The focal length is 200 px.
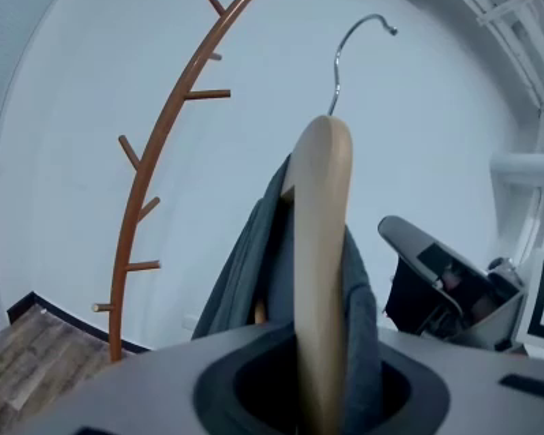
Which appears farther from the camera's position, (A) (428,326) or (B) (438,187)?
(B) (438,187)

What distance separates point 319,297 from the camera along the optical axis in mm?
81

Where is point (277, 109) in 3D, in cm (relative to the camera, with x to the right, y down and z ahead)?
(1.1, -43.7, 78.2)

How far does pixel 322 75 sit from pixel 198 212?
77.9 centimetres

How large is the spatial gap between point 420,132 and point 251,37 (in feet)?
3.056

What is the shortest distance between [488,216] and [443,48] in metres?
1.280

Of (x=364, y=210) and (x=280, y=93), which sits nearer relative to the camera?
(x=280, y=93)

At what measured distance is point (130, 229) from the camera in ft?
1.137

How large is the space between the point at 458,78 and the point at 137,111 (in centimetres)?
175.2

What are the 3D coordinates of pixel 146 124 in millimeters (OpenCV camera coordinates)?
(-492, -350, 718)

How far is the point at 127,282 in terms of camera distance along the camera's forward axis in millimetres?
827

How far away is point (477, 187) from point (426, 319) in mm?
1552

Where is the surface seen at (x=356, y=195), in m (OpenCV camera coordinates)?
(0.378, -0.100, 0.866)

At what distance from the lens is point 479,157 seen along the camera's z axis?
3.076 feet

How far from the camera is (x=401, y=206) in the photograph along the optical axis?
90.7cm

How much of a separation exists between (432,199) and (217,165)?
1.120 meters

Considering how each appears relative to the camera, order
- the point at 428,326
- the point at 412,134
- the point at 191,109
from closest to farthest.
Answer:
the point at 428,326 → the point at 191,109 → the point at 412,134

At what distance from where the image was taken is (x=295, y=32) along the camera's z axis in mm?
709

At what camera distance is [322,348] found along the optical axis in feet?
0.244

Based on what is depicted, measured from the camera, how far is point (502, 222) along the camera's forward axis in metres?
1.103

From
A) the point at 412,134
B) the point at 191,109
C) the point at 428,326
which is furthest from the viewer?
the point at 412,134

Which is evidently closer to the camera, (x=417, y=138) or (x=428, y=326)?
(x=428, y=326)

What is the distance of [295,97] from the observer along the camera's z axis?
77.9 cm
